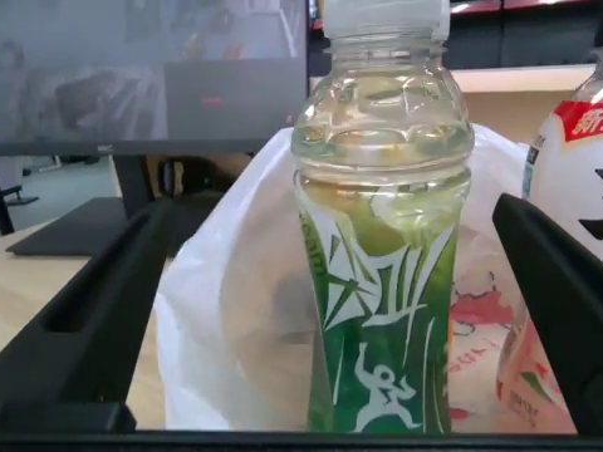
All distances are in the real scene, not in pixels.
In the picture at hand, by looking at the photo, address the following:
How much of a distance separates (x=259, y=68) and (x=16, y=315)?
1.172 ft

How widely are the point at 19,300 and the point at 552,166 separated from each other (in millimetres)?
478

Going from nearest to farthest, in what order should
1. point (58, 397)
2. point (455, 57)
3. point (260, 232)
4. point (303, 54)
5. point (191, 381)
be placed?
point (58, 397), point (191, 381), point (260, 232), point (303, 54), point (455, 57)

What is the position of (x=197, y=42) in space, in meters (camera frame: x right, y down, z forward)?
(-0.121, -0.216, 0.484)

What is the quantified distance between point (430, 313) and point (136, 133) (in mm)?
463

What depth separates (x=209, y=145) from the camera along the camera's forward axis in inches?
19.71

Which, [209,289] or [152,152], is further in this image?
[152,152]

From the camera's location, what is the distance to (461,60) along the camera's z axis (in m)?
1.887

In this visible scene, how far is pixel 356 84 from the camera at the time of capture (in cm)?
13.8

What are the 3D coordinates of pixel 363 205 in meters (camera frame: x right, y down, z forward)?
(0.021, -0.007, 0.136)

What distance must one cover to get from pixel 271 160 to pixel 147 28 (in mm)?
370

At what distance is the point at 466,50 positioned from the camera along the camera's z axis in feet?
6.173

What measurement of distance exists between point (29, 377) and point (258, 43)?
46.5 cm

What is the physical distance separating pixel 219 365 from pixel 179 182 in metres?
0.541

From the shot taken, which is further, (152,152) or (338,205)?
(152,152)

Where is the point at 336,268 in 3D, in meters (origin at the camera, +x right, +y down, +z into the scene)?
(0.013, 0.015, 0.150)

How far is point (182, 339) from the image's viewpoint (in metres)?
0.184

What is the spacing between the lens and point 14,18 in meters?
0.507

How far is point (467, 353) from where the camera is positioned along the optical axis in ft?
0.970

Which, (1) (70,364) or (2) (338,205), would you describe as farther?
(2) (338,205)

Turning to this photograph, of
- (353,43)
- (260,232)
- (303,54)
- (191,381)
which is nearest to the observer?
(353,43)

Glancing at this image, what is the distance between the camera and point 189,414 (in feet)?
0.569

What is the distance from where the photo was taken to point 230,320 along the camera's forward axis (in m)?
0.202
